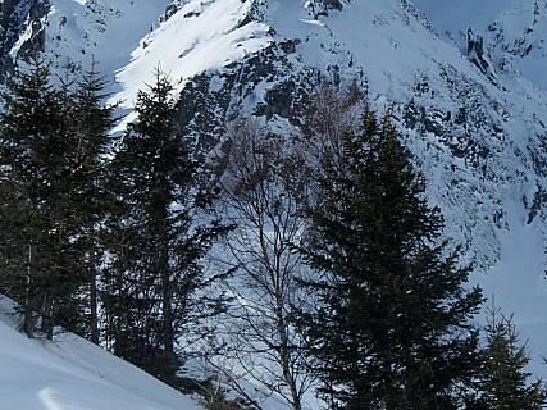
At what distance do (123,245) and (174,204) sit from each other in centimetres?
357

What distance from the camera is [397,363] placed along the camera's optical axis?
32.2 feet

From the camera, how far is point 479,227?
1729 inches

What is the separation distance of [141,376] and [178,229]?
4.92m

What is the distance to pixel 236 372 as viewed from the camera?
17417 millimetres

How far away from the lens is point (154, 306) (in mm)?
15931

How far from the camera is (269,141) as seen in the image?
1211 cm

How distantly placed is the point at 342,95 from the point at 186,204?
5482 mm

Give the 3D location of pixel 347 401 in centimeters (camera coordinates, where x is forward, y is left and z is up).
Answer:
(959, -136, -365)

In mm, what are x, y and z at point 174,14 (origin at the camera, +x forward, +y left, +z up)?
(68020, 12716, 23923)

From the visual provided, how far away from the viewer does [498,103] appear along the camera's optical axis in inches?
2231

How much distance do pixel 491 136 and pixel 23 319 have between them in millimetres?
47762

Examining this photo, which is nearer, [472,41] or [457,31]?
[472,41]

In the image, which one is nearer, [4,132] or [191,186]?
[4,132]

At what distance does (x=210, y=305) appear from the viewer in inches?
616

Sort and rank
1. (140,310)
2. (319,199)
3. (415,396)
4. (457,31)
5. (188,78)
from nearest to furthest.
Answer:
(415,396) → (319,199) → (140,310) → (188,78) → (457,31)

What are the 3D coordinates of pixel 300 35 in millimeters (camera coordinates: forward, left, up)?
(50614, -2290, 15550)

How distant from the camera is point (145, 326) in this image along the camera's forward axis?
15809 millimetres

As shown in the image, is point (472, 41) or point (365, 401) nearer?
point (365, 401)

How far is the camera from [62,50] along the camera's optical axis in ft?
211

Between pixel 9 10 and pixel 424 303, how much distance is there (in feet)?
270

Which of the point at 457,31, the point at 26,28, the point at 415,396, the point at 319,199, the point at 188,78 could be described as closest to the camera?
the point at 415,396

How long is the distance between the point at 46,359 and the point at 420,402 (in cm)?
633
